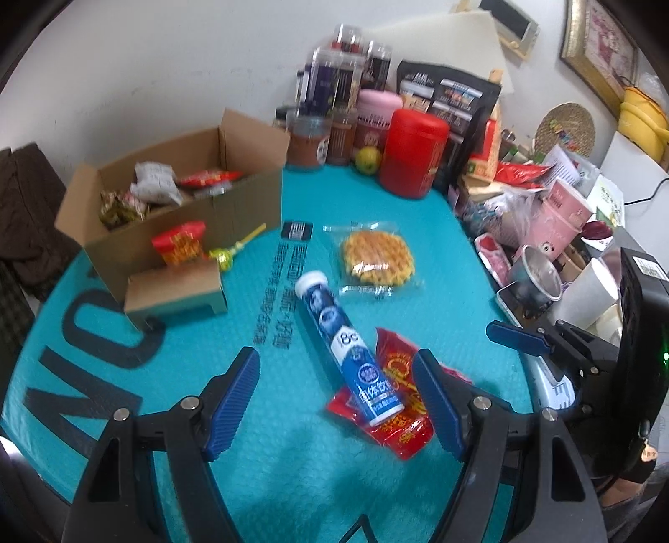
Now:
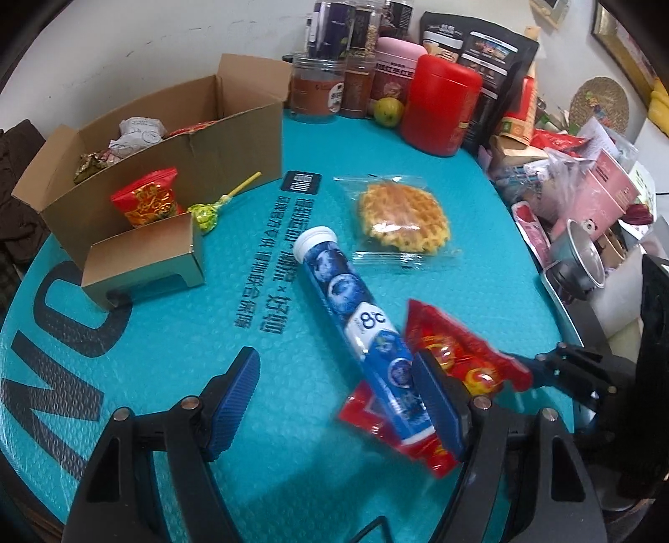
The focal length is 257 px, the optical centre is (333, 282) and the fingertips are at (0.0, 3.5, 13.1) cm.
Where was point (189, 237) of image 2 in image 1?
[218, 278]
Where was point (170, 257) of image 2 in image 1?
[204, 293]
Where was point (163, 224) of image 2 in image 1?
[194, 266]
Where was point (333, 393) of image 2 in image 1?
[322, 396]
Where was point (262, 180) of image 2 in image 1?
[266, 229]
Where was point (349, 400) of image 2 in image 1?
[334, 402]
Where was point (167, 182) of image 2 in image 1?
[197, 233]
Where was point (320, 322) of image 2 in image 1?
[314, 341]
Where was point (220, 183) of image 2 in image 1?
[234, 232]
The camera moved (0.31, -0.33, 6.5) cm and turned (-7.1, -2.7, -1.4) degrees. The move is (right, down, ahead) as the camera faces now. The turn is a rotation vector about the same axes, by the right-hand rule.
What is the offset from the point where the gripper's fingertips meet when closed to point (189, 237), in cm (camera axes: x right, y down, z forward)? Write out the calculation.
Match in image 1: (218, 278)
Lens distortion: too large to triangulate
Estimated depth ≈ 14.8 cm
Right of the camera ≈ -9.5 cm
Down from the camera ≈ -2.9 cm
From the fingertips = (right, down, depth) − fingertips = (-9.5, -2.9, 14.8) − (0.0, 3.5, 13.1) = (-9.5, -6.4, 1.7) cm
Would closing now pinch that exact spot? no
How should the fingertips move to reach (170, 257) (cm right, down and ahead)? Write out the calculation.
Match in image 1: (204, 293)
Lens distortion: too large to triangulate
Estimated depth ≈ 13.9 cm
Right of the camera ≈ -10.3 cm
Down from the camera ≈ -1.6 cm
From the fingertips = (right, down, depth) − fingertips = (-10.3, -1.6, 13.9) − (0.0, 3.5, 13.1) = (-10.3, -5.1, 0.8) cm
Would closing now pinch that exact spot? no
